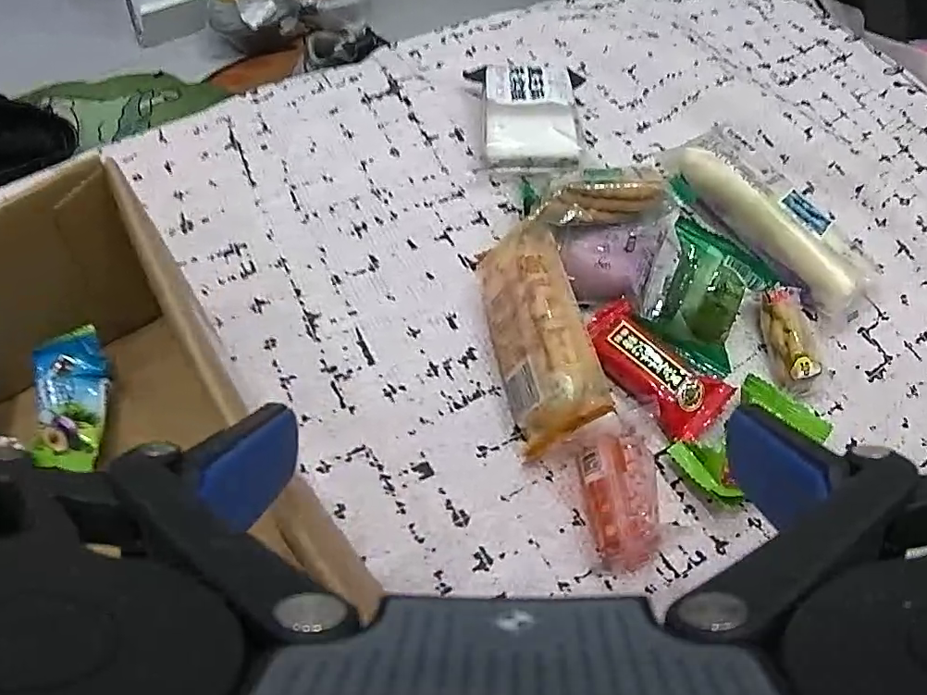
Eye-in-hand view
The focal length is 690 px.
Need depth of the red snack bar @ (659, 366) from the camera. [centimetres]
28.7 cm
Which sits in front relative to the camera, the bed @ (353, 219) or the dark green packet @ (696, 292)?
the dark green packet
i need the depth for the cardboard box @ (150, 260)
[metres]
0.195 m
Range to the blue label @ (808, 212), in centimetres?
34.1 cm
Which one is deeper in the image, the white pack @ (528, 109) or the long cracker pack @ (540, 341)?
the white pack
